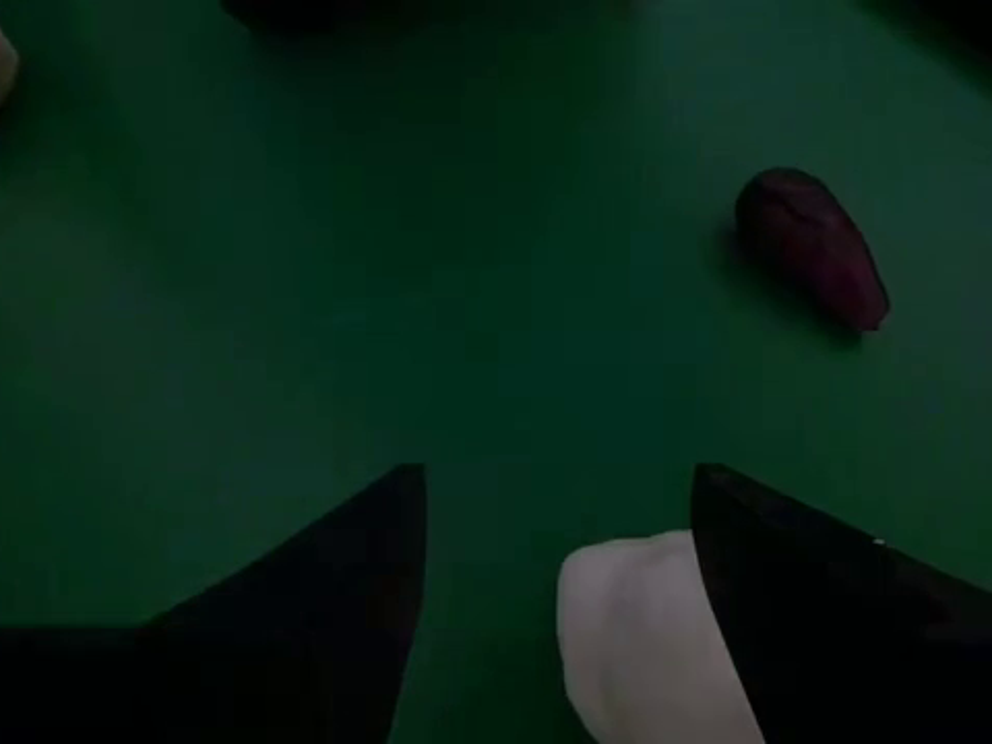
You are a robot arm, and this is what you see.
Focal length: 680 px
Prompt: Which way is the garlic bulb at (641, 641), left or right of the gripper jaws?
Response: right

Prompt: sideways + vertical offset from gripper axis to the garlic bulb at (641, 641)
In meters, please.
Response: 0.018 m to the right and 0.045 m down

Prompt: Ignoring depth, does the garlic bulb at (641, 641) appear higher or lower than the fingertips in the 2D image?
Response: lower

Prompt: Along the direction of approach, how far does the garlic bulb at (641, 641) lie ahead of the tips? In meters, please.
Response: 0.016 m

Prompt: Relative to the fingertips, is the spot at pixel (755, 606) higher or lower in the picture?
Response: lower

